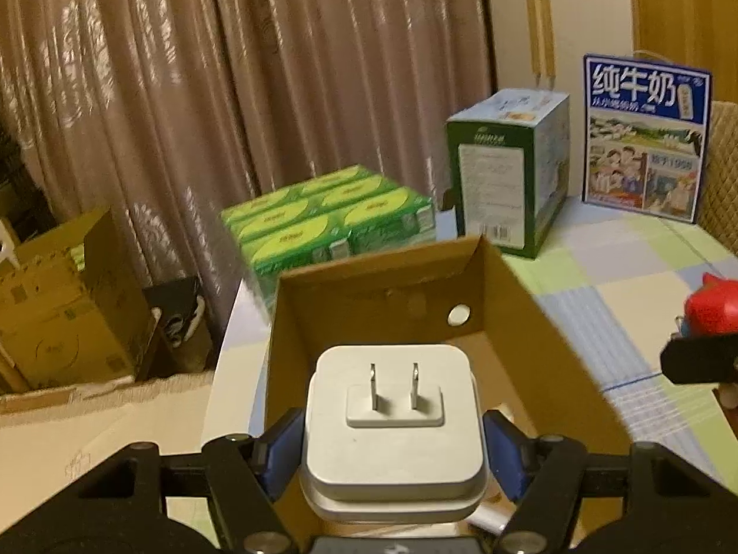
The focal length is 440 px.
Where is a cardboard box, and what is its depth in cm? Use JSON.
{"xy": [511, 145], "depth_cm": 54.2}
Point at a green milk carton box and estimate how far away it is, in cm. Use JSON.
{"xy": [232, 216], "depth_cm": 65.3}
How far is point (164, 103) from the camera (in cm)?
126.4
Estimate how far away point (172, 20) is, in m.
1.103
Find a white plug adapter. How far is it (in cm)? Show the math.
Position in the image: (393, 442)
Edges: (305, 434), (482, 434)
Size in the image = 482 - 305 = 177 px
Physical size: about 5.5 cm
Depth = focal length * physical size / size in the image = 440 * 5.5 / 177 = 13.7 cm
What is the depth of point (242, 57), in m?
1.174
